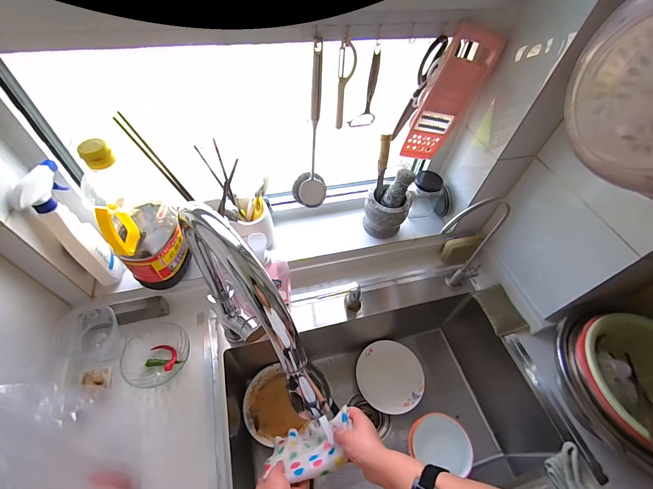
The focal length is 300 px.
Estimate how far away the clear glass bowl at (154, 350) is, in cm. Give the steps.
Endpoints: (120, 355), (189, 355)
Actual span ≈ 13.3 cm
Span in the image = 189 - 120 = 69 px
Depth = focal length * actual span / span in the image = 300 * 13.3 / 69 = 57.8 cm
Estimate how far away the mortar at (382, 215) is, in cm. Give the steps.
Endpoints: (374, 185), (374, 238)
Actual span ≈ 12.6 cm
Span in the image = 238 - 185 = 53 px
Depth = focal length * actual span / span in the image = 300 * 12.6 / 53 = 71.3 cm
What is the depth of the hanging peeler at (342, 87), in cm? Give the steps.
Endpoints: (347, 38), (340, 129)
Actual span ≈ 16.1 cm
Span in the image = sqrt((347 - 340)^2 + (129 - 38)^2) = 91 px
Depth = focal length * actual span / span in the image = 300 * 16.1 / 91 = 53.1 cm
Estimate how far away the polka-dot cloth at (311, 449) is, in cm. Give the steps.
Endpoints: (266, 462), (350, 426)
Actual span ≈ 16.5 cm
Span in the image = sqrt((350 - 266)^2 + (462 - 426)^2) = 91 px
Depth = focal length * actual span / span in the image = 300 * 16.5 / 91 = 54.4 cm
